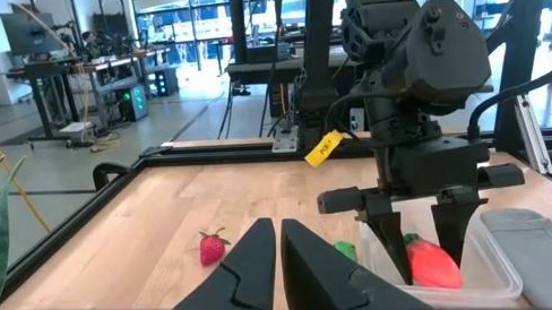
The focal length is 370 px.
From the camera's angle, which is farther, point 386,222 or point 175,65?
point 175,65

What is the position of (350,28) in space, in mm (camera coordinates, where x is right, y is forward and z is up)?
(75, 388, 129)

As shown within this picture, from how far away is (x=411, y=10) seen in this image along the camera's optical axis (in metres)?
0.386

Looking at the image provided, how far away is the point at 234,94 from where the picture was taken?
1.335 metres

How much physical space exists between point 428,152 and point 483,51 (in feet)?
0.281

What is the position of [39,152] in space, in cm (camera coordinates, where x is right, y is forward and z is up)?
(-263.8, 385.7, 3.6)

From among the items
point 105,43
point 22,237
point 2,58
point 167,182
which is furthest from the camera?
point 2,58

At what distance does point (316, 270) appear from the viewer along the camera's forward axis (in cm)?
7.2

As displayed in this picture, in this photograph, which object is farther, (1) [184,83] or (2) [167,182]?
(1) [184,83]

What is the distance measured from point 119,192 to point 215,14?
4548 mm

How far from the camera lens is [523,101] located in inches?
26.60

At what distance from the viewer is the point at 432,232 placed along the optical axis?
17.88 inches

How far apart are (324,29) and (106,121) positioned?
4.141 metres

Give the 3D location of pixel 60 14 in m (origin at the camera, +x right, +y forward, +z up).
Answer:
(-2.744, 4.511, 1.795)

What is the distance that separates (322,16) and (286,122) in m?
0.346

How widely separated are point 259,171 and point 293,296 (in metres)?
0.631

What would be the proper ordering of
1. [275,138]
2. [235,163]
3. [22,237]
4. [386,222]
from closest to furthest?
[386,222] → [235,163] → [275,138] → [22,237]

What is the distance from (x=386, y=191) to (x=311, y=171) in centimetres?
35.1

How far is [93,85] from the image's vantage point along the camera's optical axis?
4.044 metres

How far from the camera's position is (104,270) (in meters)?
0.434

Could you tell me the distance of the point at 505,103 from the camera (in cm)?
69.6

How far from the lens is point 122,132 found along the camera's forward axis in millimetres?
3980

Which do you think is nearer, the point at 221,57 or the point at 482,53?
the point at 482,53
